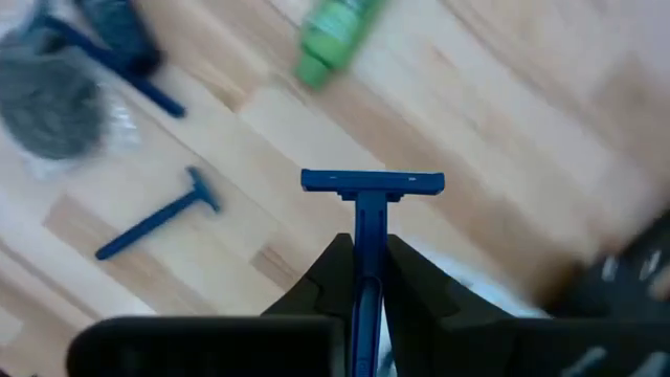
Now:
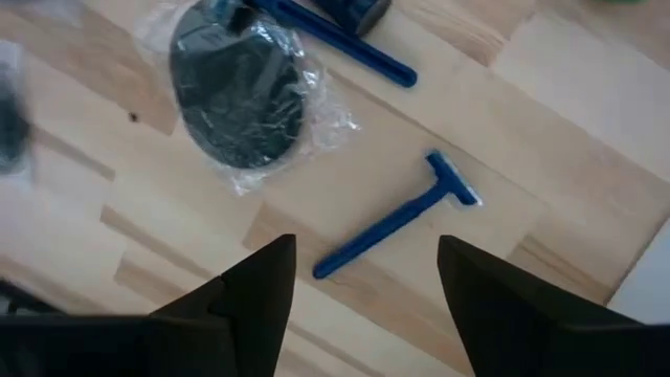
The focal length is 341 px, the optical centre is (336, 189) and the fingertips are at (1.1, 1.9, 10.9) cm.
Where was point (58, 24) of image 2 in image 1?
out of view
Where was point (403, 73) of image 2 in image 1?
[173, 108]
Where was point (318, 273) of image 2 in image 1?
[99, 255]
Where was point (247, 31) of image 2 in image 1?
[54, 56]
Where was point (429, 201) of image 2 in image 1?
[185, 205]
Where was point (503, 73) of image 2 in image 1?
[246, 120]
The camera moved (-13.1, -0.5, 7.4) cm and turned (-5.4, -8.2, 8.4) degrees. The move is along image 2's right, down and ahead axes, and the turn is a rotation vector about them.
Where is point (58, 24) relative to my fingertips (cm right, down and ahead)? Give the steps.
Match in image 1: out of view, so can't triangulate
Depth ≈ 21.5 cm
Right of the camera ≈ -17.8 cm
Down from the camera ≈ -10.5 cm
Offset = (right, down, depth) − fingertips = (-17.8, -10.5, 21.5) − (1.1, 1.9, 10.9) = (-18.9, -12.4, 10.6) cm
Between the fingers? no
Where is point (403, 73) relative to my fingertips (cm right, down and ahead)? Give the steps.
Match in image 1: (173, 108)
Lens distortion: small
With the camera's turn undone = (173, 108) rotated by (5.4, 8.2, -8.4) degrees = (215, 100)
Parallax in x = 215 − 403 = -188 px
Pixels from centre = 215 − 336 = -121 px
Depth = (focal length × move right − pixels from centre × move ahead) ÷ parallax = (341 × (-13.1) − (-121) × 7.4) ÷ (-188) = (-4467.1 − (-895.4)) ÷ (-188) = -3571.7 ÷ (-188) = 19.0 cm
Right of the camera = (x − centre x) × depth ÷ focal length = (403 − 336) × 19.0 ÷ 341 = 3.7 cm
Down from the camera = (y − centre y) × depth ÷ focal length = (73 − 189) × 19.0 ÷ 341 = -6.5 cm
Offset = (right, down, depth) − fingertips = (3.7, -6.5, 19.0) − (1.1, 1.9, 10.9) = (2.6, -8.4, 8.1) cm
Between the fingers? no
